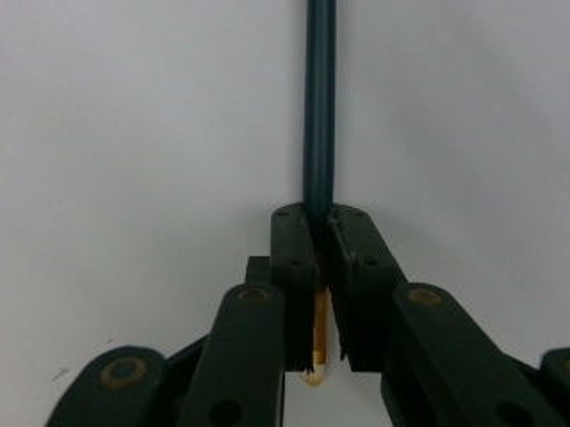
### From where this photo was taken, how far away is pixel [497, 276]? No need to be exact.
110 millimeters

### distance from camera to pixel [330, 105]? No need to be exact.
96 millimeters

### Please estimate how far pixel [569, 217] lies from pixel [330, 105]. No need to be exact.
74 millimeters

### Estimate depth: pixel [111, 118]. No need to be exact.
99 millimeters

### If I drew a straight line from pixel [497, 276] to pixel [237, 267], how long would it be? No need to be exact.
74 millimeters

